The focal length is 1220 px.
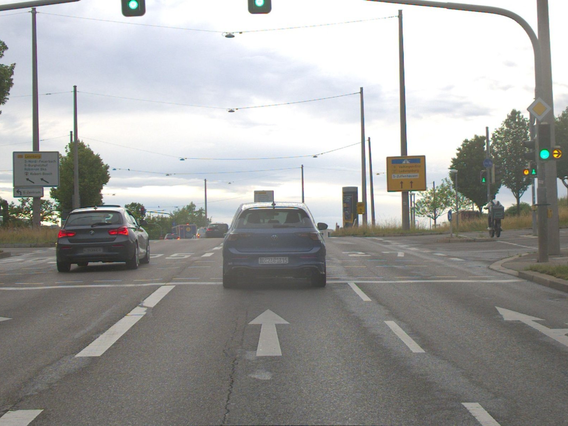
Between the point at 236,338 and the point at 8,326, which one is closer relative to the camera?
the point at 236,338

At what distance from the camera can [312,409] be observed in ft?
29.2

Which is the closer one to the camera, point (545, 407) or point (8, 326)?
point (545, 407)

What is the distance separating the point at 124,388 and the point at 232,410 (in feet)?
4.77

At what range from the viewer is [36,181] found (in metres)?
61.8

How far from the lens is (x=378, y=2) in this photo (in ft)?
89.6

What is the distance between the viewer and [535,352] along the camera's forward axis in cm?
1208

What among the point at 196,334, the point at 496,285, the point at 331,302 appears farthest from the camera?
the point at 496,285

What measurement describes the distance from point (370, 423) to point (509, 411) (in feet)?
3.70

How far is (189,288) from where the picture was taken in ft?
68.4

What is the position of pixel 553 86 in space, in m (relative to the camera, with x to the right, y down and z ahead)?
(6.96, -3.24, 31.45)

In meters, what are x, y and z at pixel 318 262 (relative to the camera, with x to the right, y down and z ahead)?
(0.55, 0.78, 19.31)

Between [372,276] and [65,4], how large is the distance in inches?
373

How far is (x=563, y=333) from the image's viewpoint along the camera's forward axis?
13600 mm

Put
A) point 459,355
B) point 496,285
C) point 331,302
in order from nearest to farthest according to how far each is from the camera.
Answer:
point 459,355 < point 331,302 < point 496,285

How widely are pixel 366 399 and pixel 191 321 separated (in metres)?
6.21

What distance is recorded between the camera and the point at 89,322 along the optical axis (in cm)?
1544

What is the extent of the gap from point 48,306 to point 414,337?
22.0ft

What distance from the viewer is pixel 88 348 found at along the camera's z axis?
41.0 feet

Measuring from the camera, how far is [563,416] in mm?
8550

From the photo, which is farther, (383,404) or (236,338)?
(236,338)

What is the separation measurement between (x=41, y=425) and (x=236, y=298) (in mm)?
10805

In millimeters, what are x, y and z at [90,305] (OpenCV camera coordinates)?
(-2838, 1345, 17841)
